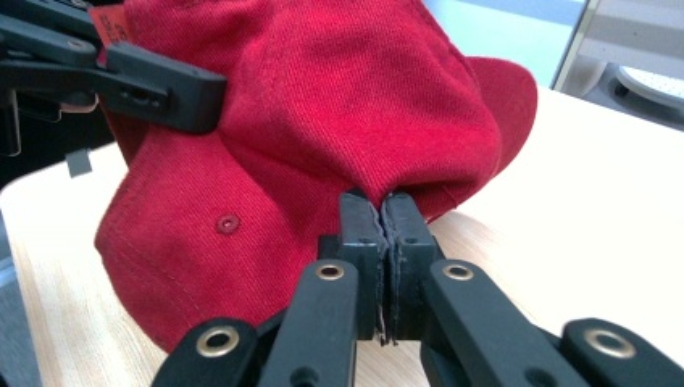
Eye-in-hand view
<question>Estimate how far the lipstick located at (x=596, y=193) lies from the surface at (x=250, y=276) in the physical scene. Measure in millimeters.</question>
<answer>I can't find the lipstick in this picture.</answer>
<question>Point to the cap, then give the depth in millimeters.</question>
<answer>(x=323, y=104), 97 mm</answer>
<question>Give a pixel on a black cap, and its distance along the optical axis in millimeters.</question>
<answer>I can't tell, because I don't see any black cap.</answer>
